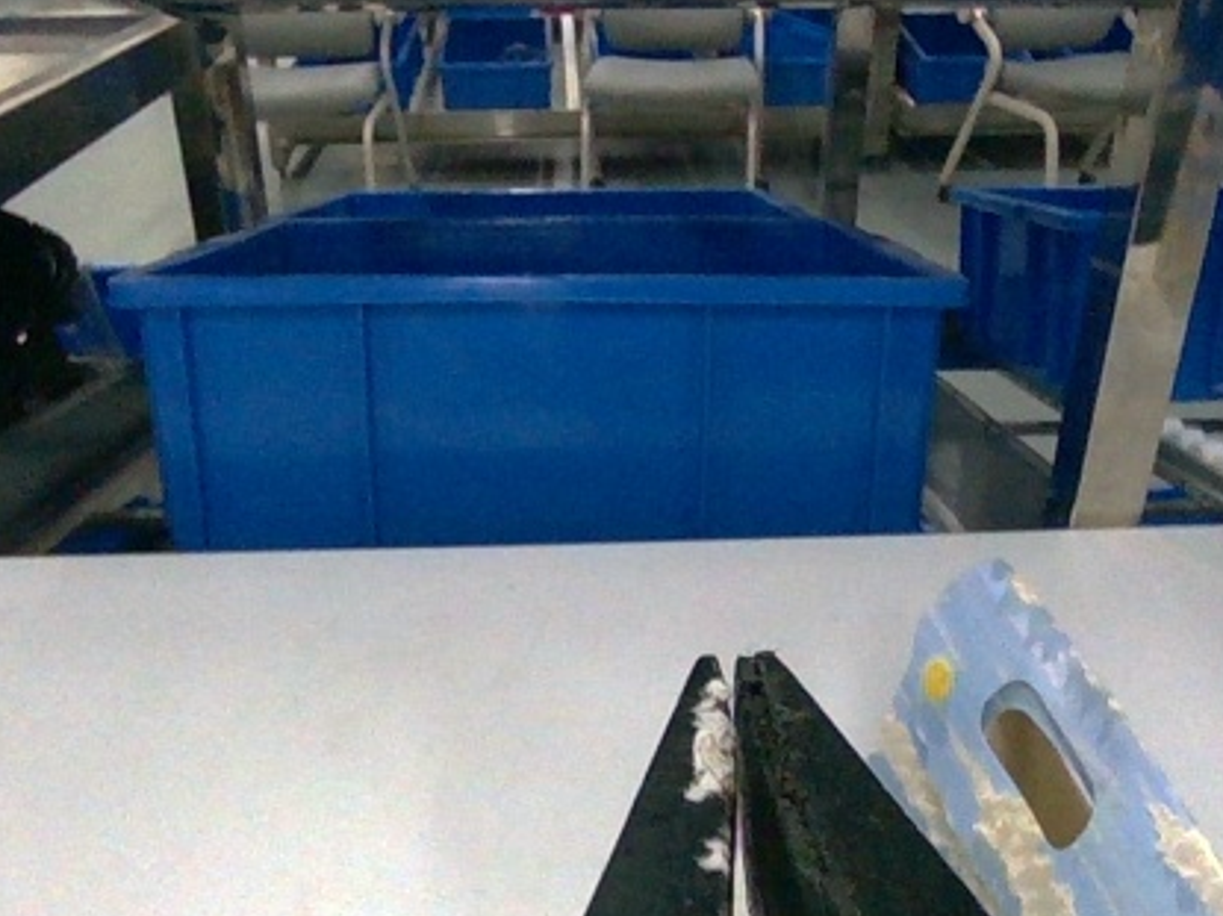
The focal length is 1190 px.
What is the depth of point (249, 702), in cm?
52.0
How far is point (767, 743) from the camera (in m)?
0.09
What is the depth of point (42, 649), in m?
0.55
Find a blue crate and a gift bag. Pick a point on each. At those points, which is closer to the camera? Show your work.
Blue crate: pixel (452, 404), depth ≈ 66.6 cm
Gift bag: pixel (1015, 761), depth ≈ 31.4 cm
Compare the depths: 31.4 < 66.6
Closer to the camera: gift bag
